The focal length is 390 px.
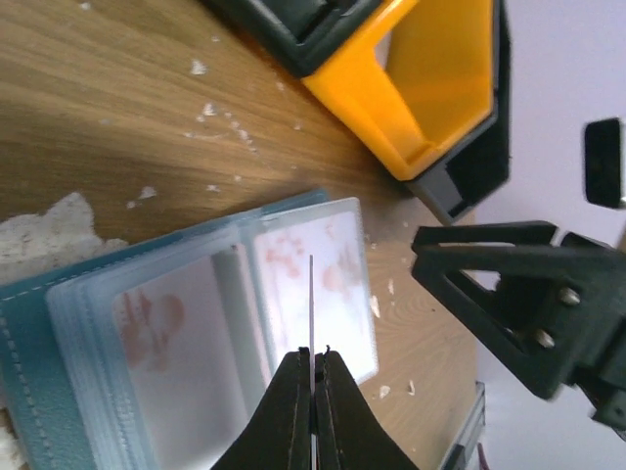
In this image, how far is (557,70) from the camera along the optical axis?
0.605 meters

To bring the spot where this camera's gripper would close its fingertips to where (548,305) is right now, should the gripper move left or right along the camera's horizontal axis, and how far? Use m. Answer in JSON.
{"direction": "right", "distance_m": 0.100}

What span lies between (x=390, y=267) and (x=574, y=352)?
15.8 cm

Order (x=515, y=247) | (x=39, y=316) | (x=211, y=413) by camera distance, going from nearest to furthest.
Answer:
(x=39, y=316)
(x=211, y=413)
(x=515, y=247)

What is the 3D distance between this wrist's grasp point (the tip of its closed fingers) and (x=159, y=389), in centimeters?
4.9

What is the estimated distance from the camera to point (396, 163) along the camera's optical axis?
8.91 inches

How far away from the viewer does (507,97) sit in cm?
33.1

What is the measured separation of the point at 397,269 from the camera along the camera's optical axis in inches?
12.51

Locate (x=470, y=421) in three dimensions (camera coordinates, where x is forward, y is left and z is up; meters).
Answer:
(0.576, -0.241, -0.276)

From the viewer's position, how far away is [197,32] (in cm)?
14.2

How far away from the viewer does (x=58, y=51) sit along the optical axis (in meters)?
0.102

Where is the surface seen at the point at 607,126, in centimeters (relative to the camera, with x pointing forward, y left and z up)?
(18.2, -14.2, 5.4)

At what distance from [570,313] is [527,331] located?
0.061ft

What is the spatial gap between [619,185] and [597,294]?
64 millimetres

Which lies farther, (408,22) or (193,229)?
(408,22)

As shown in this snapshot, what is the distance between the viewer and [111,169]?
11.4 centimetres

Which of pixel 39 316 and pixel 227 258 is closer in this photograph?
pixel 39 316

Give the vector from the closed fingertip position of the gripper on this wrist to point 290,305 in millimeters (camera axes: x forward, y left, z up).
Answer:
(68, 10, 6)

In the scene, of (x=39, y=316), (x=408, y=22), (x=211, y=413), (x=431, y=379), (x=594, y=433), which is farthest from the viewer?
(x=594, y=433)

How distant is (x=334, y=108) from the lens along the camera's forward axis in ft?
0.571

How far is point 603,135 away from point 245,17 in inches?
6.95

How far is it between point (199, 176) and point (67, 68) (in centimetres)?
5.2

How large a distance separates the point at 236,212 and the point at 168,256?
0.044 meters

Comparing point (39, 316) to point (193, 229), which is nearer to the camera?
point (39, 316)

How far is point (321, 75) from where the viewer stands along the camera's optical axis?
151 millimetres

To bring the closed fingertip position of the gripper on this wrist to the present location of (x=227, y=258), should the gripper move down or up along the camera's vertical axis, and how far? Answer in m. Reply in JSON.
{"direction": "up", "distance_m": 0.027}

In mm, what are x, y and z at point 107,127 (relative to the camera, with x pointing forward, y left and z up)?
(113, 61, 33)
